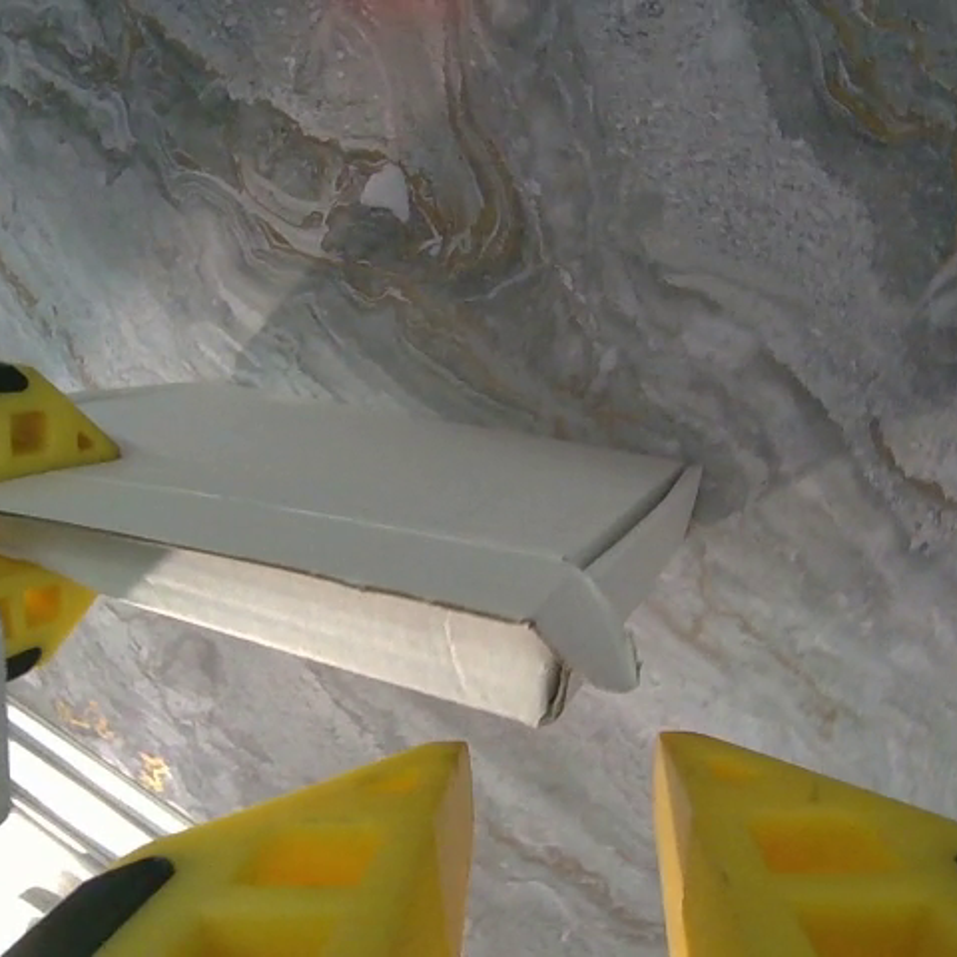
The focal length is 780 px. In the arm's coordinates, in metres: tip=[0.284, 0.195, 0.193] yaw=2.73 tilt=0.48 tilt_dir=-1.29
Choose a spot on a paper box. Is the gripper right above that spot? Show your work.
Paper box: at (375, 519)
Going straight down, the gripper lands at: (639, 669)
Offset right in the image: about -0.058 m
Offset up in the image: about 0.023 m
Image right, in the arm's axes = (cos(yaw), sin(yaw)) = (cos(2.73), sin(2.73)) = (-0.916, 0.400)
Image up, in the arm's axes = (-sin(yaw), cos(yaw)) = (-0.400, -0.916)
Move = offset right * image right + offset up * image up = -0.058 * (-0.916, 0.400) + 0.023 * (-0.400, -0.916) = (0.044, -0.044) m
Target = tip + move = (0.284, 0.195) + (0.044, -0.044) = (0.328, 0.151) m
Length of the move = sqrt(0.044^2 + (-0.044)^2) = 0.062 m
Lined up (within 0.02 m)? 0.062 >= 0.02, so no
